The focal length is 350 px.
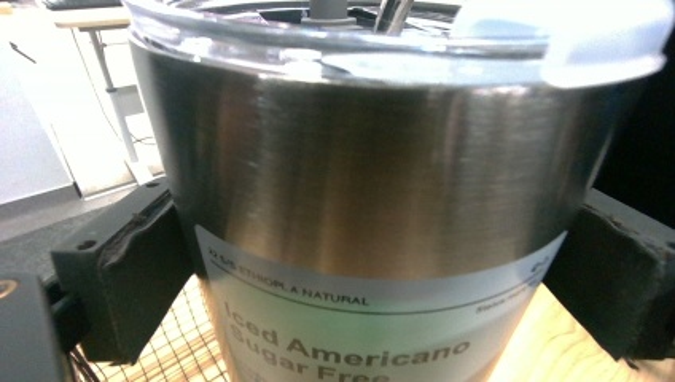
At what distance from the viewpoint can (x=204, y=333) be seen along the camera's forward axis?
1.081ft

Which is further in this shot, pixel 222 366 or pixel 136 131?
pixel 136 131

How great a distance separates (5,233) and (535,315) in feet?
5.641

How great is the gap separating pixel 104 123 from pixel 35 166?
0.342 m

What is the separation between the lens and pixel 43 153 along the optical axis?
4.407ft

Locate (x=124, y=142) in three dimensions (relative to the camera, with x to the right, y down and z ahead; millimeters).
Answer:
(-1004, -231, 1621)

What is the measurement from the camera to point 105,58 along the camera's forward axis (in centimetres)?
146.9

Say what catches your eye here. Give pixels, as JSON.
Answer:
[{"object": "clear lid", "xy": [398, 40]}, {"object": "tumbler", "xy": [374, 215]}]

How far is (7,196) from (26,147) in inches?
8.16

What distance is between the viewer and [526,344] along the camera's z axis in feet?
1.101

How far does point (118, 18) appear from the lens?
3.647 feet

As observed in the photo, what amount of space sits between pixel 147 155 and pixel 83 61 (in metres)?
0.488

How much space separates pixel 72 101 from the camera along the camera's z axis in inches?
57.43

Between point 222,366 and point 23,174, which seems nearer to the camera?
point 222,366

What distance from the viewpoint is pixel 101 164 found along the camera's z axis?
1.568 meters

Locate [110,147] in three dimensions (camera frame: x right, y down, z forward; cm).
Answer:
(-108.0, -21.0, 163.2)

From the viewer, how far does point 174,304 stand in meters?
0.352
